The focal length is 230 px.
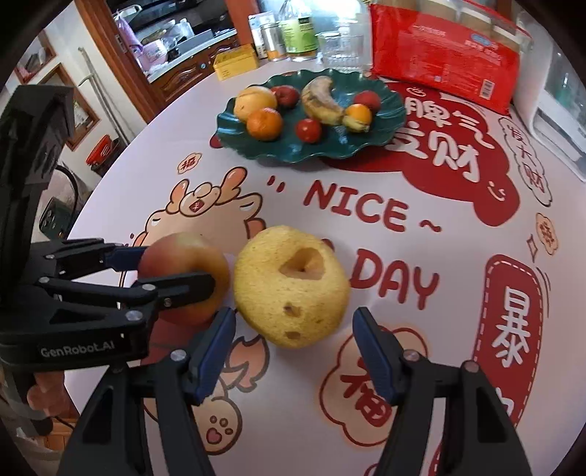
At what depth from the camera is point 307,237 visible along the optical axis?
0.416 feet

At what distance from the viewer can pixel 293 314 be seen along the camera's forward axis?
0.101 metres

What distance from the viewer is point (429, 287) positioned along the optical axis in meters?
0.145

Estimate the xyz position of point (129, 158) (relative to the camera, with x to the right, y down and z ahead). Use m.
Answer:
(-0.323, -0.185, 0.324)

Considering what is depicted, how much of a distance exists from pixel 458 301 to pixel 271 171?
0.210 meters

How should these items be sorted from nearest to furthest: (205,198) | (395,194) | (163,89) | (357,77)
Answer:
1. (395,194)
2. (205,198)
3. (357,77)
4. (163,89)

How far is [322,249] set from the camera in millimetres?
129

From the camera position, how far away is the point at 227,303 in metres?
0.166

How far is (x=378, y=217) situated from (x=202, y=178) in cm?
19.7

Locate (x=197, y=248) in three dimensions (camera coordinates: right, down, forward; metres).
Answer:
(-0.062, -0.003, 0.136)

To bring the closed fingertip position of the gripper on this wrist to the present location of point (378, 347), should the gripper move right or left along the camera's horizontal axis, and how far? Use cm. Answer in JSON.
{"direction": "right", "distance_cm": 3.4}

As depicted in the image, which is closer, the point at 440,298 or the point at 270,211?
the point at 440,298

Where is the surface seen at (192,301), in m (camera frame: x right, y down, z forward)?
(-0.061, 0.030, 0.123)

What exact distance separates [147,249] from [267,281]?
0.092m

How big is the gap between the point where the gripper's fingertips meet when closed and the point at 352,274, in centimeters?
5.6

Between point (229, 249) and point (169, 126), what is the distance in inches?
13.50

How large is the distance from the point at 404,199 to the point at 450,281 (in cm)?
8.3

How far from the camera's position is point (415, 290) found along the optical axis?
147mm

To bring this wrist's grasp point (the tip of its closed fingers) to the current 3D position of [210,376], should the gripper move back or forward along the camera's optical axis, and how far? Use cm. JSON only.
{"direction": "back", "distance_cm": 5.4}

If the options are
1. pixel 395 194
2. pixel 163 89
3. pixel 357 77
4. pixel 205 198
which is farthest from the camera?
pixel 163 89

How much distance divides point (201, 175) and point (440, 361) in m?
0.299

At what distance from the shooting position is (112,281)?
0.666 ft

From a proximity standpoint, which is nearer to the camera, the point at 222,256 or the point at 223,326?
the point at 223,326

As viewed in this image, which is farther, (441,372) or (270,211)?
(270,211)

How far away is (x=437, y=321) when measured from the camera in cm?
13.4

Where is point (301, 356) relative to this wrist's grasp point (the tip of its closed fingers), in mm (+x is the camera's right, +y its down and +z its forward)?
(4, 36, 13)

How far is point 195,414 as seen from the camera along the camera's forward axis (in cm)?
13.2
